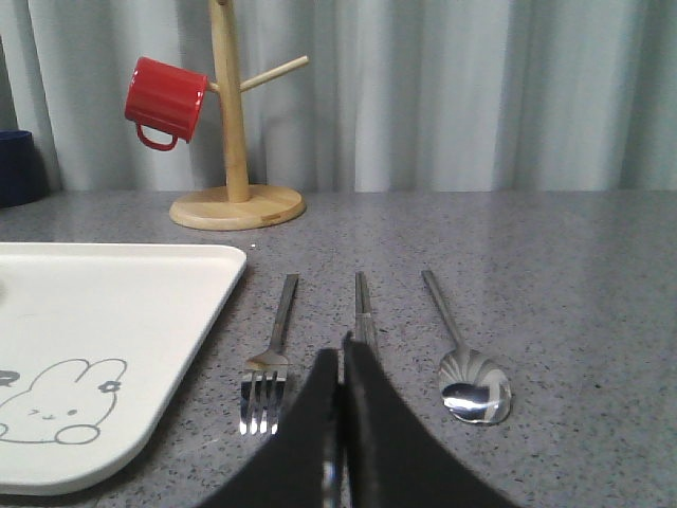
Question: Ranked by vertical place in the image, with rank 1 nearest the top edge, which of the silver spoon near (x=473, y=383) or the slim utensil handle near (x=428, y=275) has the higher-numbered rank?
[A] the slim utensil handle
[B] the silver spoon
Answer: B

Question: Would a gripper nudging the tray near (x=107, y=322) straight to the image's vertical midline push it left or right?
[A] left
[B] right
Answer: B

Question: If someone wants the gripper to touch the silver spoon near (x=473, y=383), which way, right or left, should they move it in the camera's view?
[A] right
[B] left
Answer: A

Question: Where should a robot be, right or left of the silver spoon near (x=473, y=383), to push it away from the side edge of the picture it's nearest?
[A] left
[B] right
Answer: B

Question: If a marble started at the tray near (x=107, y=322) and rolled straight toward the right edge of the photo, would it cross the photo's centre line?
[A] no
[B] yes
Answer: B

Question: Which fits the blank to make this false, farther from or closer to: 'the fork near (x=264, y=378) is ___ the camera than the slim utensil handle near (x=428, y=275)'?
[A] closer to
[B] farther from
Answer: B

